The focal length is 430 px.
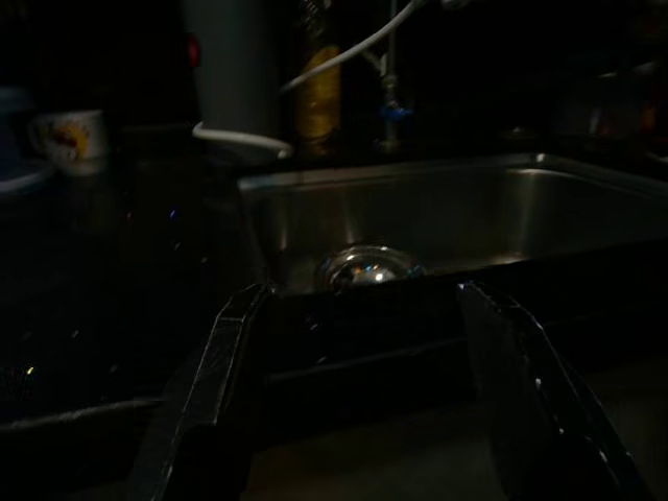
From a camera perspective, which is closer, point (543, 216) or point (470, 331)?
point (470, 331)

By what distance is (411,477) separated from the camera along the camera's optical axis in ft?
0.903

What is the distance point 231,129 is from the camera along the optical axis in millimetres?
582

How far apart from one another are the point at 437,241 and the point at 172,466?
674mm

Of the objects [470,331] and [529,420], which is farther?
[470,331]

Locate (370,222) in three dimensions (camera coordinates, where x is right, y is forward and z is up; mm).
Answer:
(52, 671, 34)

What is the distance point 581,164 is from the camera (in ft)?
2.128

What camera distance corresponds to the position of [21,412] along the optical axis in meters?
0.166

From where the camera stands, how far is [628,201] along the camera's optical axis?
1.849 feet

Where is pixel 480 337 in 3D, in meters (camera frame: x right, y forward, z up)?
(0.033, 0.098, -0.022)

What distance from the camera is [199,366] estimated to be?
7.5cm

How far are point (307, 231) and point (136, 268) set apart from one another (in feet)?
1.189

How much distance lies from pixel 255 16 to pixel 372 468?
20.46 inches

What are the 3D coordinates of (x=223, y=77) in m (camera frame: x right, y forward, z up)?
(-0.147, 0.555, 0.217)

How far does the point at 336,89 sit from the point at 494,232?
349 millimetres

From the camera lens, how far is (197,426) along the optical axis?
0.216 feet

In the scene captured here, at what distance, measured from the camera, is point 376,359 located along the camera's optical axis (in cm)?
19.7

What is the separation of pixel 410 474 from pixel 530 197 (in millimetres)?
538

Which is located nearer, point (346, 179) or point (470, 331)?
point (470, 331)

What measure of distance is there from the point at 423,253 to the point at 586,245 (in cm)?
23.9

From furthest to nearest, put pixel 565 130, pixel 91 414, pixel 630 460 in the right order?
pixel 565 130, pixel 91 414, pixel 630 460

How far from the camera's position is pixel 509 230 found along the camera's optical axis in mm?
713

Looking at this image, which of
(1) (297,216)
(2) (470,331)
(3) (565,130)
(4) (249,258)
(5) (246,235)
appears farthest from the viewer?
(3) (565,130)
